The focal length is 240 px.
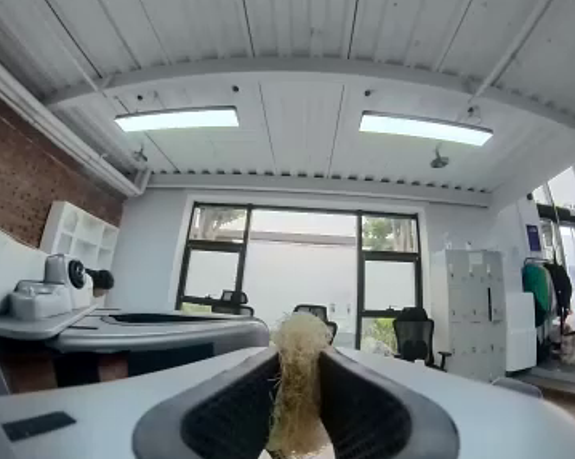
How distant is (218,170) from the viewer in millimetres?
3375

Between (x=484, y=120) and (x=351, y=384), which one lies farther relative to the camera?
(x=484, y=120)

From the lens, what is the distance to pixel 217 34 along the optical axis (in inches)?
57.01

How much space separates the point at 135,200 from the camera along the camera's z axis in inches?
136.17

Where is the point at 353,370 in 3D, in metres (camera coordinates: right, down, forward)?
(0.024, 0.053, 0.081)

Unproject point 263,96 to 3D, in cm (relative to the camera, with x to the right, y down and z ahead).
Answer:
(-22.7, -120.7, 203.5)

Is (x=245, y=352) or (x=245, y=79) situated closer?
(x=245, y=352)

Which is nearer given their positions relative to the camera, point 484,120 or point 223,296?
point 484,120

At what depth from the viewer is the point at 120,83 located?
166.5cm

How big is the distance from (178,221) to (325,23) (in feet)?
9.86

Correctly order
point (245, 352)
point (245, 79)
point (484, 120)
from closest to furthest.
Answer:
point (245, 352) < point (245, 79) < point (484, 120)

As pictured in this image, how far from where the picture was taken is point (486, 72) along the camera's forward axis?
137.9 cm

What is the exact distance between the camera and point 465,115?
6.104 ft

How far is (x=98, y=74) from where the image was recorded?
1684 mm

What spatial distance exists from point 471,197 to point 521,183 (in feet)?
2.58

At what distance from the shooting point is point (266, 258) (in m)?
3.47

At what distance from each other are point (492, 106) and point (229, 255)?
11.571 ft

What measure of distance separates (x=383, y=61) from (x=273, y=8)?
889 mm

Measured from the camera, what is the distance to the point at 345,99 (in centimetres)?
197.7

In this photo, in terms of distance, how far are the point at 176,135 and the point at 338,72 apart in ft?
6.51

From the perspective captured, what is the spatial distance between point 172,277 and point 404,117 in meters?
3.23

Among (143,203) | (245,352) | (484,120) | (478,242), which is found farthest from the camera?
(143,203)

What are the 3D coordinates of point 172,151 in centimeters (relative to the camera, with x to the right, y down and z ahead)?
(-151.2, -102.3, 293.8)
